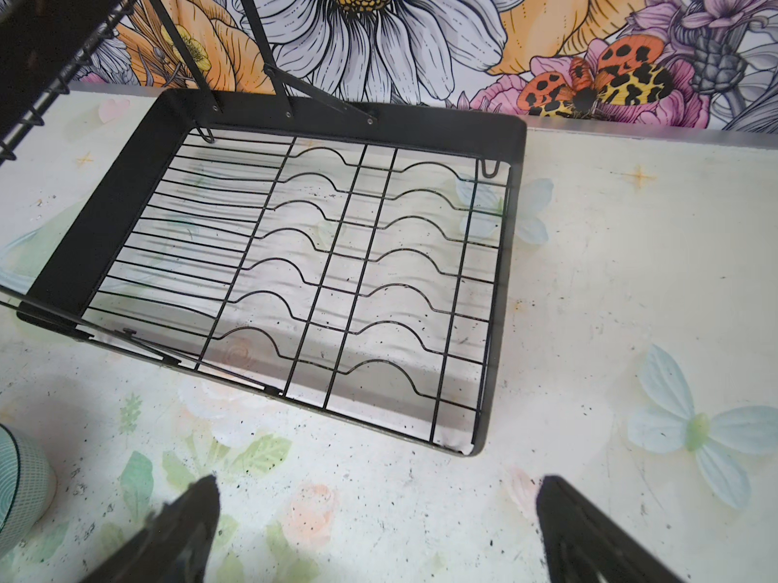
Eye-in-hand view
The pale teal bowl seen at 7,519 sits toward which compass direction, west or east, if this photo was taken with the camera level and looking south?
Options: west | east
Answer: east
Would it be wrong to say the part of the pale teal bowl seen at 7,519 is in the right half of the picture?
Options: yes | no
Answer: yes
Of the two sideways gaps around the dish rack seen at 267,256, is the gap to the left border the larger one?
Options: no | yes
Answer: no
